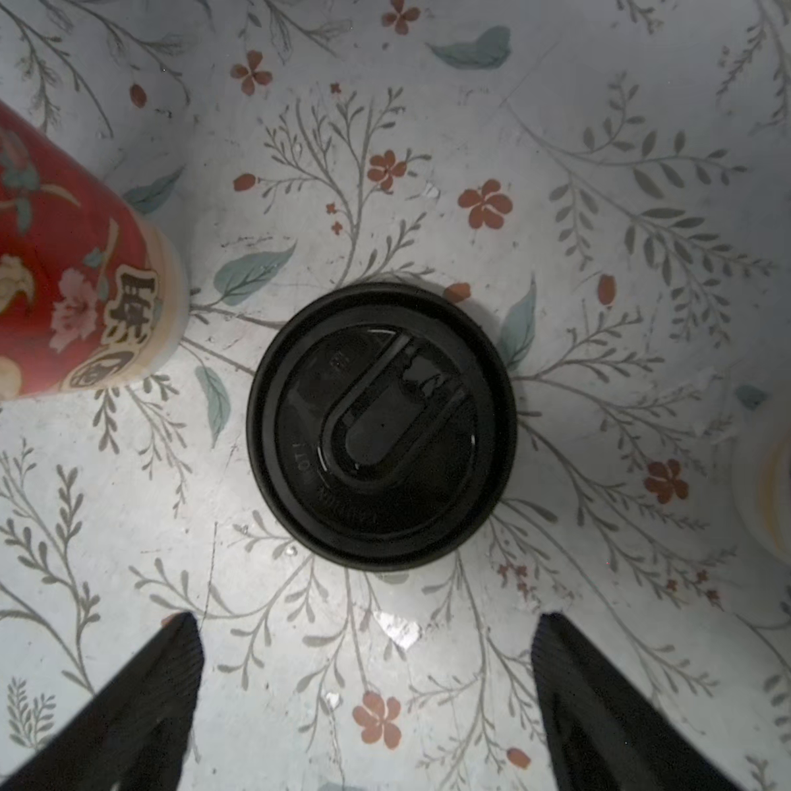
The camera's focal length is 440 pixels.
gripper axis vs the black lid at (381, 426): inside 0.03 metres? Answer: Yes
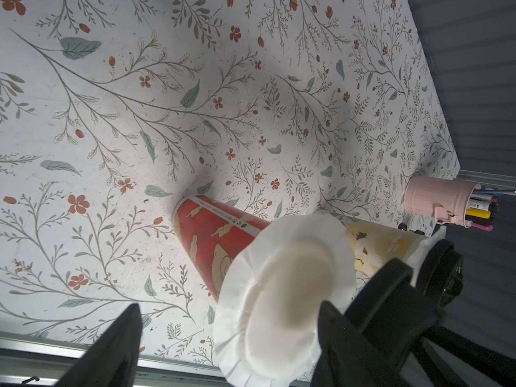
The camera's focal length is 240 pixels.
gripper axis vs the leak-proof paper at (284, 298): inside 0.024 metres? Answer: No
